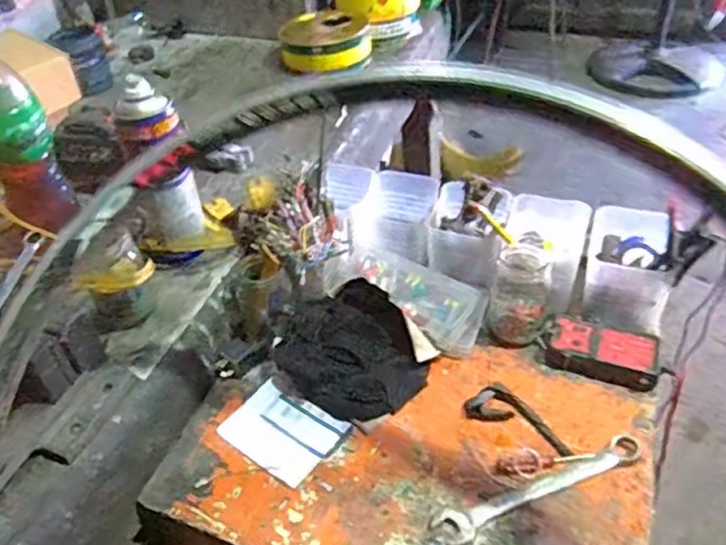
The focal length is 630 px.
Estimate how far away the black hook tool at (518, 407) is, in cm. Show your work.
Opposite edges: (463, 406), (574, 453)
Physical span across the view: about 11.8 cm
Span in the image = sqrt((574 - 463)^2 + (453 - 406)^2) = 121 px
Distance = focal length * physical span / span in the image = 630 * 11.8 / 121 = 61.4 cm
